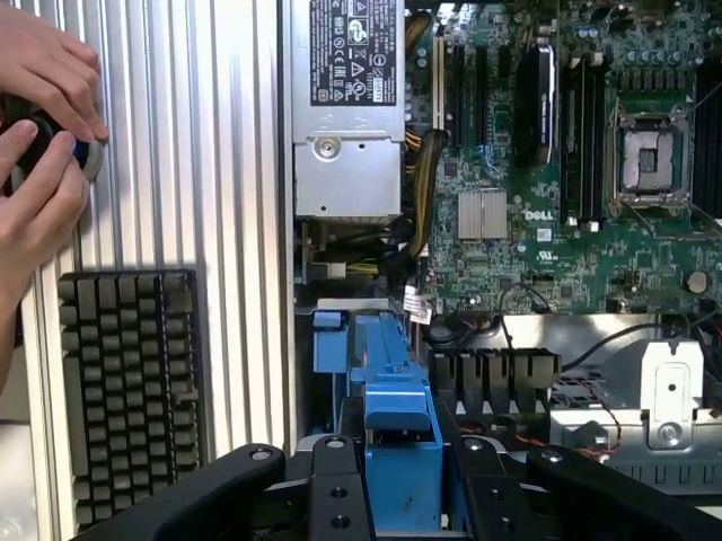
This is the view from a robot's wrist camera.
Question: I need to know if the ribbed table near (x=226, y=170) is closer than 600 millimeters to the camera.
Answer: Yes

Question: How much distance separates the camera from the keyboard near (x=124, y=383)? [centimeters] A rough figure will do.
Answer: ~41 centimeters

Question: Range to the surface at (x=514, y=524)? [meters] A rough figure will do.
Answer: ~0.08 meters

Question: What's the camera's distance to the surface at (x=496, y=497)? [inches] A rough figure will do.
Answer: ~3 inches

